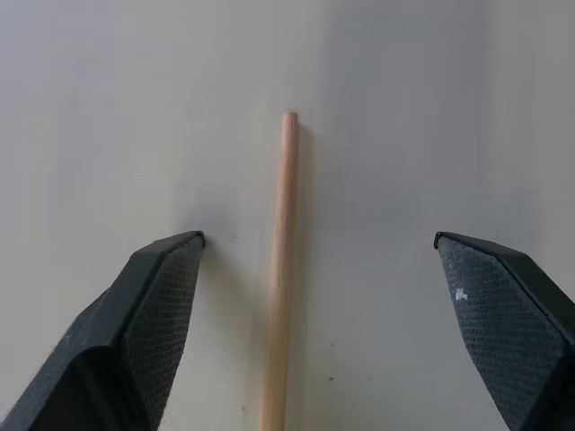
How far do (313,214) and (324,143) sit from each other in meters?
0.023

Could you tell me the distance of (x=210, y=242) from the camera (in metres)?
0.105

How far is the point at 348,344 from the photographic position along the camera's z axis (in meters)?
0.103

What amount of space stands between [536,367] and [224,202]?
0.273 feet

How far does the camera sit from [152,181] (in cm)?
10.7

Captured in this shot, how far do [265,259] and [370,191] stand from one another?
0.125ft

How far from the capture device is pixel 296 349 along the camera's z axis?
10.2 centimetres

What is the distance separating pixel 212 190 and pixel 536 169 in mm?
103

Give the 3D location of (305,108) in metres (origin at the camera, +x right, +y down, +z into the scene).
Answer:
(0.005, -0.034, 0.111)

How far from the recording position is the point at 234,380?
0.100 metres

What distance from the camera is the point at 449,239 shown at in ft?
0.310

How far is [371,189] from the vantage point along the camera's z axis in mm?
109

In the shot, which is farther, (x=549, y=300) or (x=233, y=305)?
(x=233, y=305)

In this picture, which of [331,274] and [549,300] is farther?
[331,274]

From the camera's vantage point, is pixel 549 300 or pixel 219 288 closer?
pixel 549 300

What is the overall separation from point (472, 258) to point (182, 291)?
2.74 inches

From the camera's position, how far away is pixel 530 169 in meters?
0.113

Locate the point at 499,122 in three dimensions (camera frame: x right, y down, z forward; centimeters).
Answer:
(6.9, -3.1, 11.4)

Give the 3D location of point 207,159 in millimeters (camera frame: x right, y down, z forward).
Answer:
(-24, -17, 108)

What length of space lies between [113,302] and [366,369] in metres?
0.073

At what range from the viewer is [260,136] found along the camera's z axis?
10.9cm
